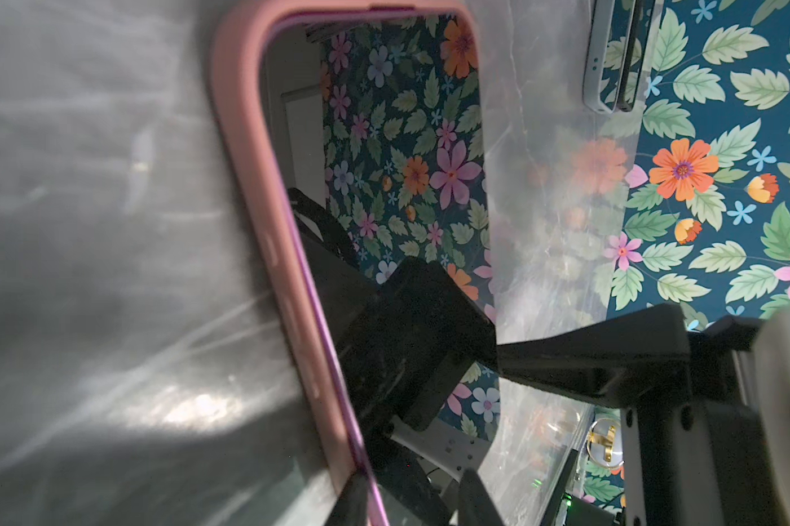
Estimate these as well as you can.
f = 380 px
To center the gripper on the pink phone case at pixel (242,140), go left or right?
Should be left.
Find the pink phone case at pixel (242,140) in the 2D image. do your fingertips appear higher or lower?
The fingertips are lower in the 2D image.
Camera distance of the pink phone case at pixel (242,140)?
Close to 2.4 in.
